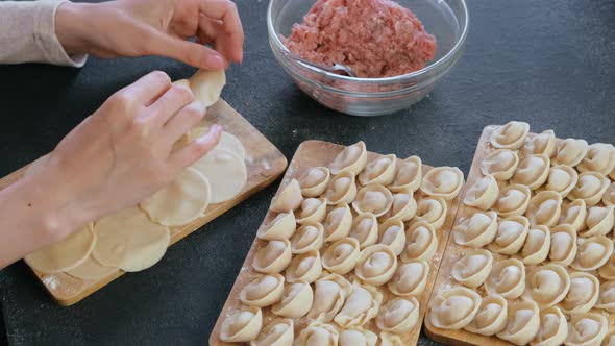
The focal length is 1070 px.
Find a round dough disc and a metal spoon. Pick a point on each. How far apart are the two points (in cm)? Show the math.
Round dough disc: pixel (129, 240), depth: about 93.6 cm
Metal spoon: pixel (324, 67), depth: about 100.6 cm
Gap in the image plane: about 23.4 cm
Depth gap = 100.6 - 93.6 = 7.0 cm
Straight-line distance = sqrt(gap in the image plane^2 + depth gap^2) = sqrt(23.4^2 + 7.0^2) = 24.4 cm
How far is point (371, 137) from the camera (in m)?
1.031
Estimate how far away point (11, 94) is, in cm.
107.5
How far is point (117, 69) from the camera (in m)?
1.102
